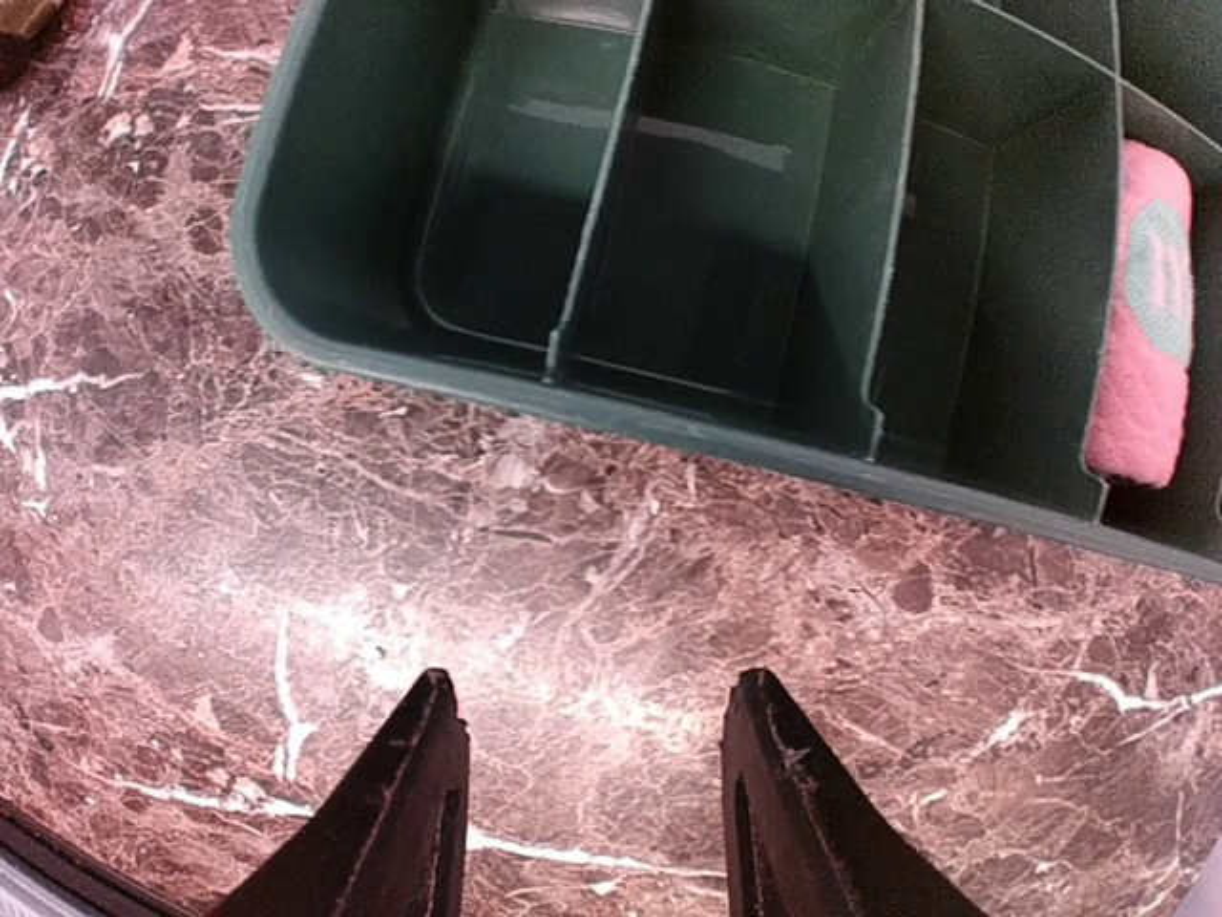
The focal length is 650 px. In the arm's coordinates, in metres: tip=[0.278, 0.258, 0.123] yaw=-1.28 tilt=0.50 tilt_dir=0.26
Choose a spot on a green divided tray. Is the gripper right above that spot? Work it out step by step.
Green divided tray: at (799, 237)
Going straight down, the gripper lands at: (596, 521)
Error right in the image ≈ 0.061 m
Error up in the image ≈ 0.085 m
Image right, in the arm's axes = (cos(yaw), sin(yaw)) = (cos(-1.28), sin(-1.28)) = (0.287, -0.958)
Image up, in the arm's axes = (-sin(yaw), cos(yaw)) = (0.958, 0.287)
Move = error right × image right + error up × image up = 0.061 × (0.287, -0.958) + 0.085 × (0.958, 0.287) = (0.099, -0.034) m
New position = tip + move = (0.278, 0.258) + (0.099, -0.034) = (0.377, 0.224) m
Distance to move = √(0.099² + (-0.034)²) = 0.105 m
Lined up (within 0.02 m)? 0.105 ≥ 0.02, so no
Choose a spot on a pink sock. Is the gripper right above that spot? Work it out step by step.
Pink sock: at (1135, 440)
Going straight down, the gripper lands at: (596, 521)
Error right in the image ≈ 0.133 m
Error up in the image ≈ 0.030 m
Image right, in the arm's axes = (cos(yaw), sin(yaw)) = (cos(-1.28), sin(-1.28)) = (0.287, -0.958)
Image up, in the arm's axes = (-sin(yaw), cos(yaw)) = (0.958, 0.287)
Move = error right × image right + error up × image up = 0.133 × (0.287, -0.958) + 0.030 × (0.958, 0.287) = (0.067, -0.119) m
New position = tip + move = (0.278, 0.258) + (0.067, -0.119) = (0.345, 0.139) m
Distance to move = √(0.067² + (-0.119)²) = 0.137 m
Lined up (within 0.02 m)? 0.137 ≥ 0.02, so no
